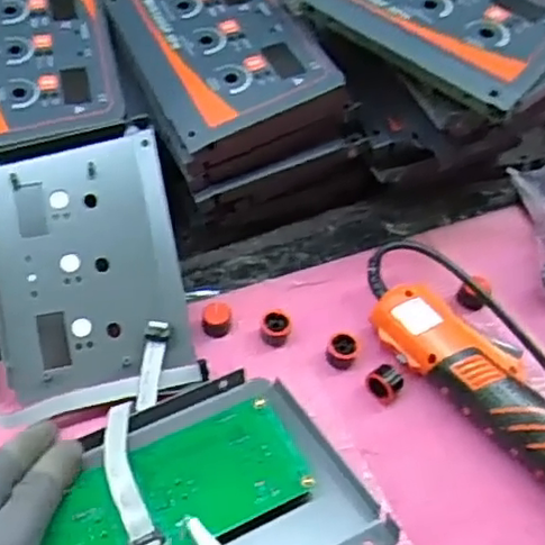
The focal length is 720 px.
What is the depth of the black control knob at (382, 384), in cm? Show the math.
Edge pixels: (370, 372), (396, 398)
Real size: about 2.5 cm
Size in pixels = sqrt((396 - 370)^2 + (398 - 372)^2) = 37 px
Distance from the camera = focal length * real size / size in pixels = 720 * 2.5 / 37 = 48.6 cm
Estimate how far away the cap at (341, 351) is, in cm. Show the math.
Edge pixels: (342, 332), (342, 370)
Real size: about 2.7 cm
Size in pixels = 370 - 332 = 38 px
Distance from the camera = focal length * real size / size in pixels = 720 * 2.7 / 38 = 51.2 cm
